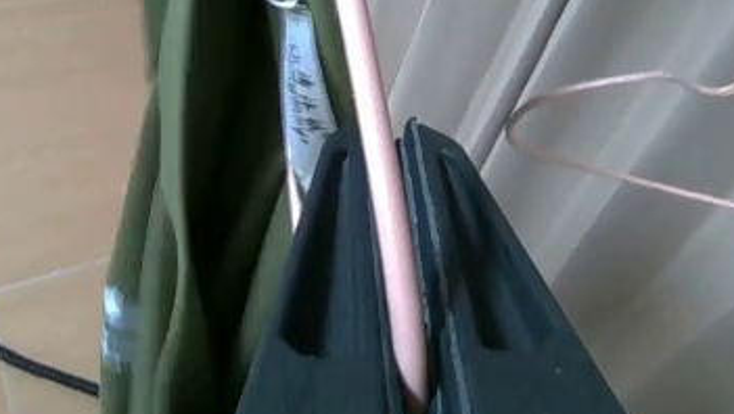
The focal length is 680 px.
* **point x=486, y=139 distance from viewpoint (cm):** 103.6
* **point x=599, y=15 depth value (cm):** 76.0
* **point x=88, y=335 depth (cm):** 122.0
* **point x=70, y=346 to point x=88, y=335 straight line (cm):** 3.6
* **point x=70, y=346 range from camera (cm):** 119.9
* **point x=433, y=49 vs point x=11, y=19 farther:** point x=11, y=19
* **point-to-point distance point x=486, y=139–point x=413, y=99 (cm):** 13.1
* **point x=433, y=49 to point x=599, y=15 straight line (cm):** 27.8
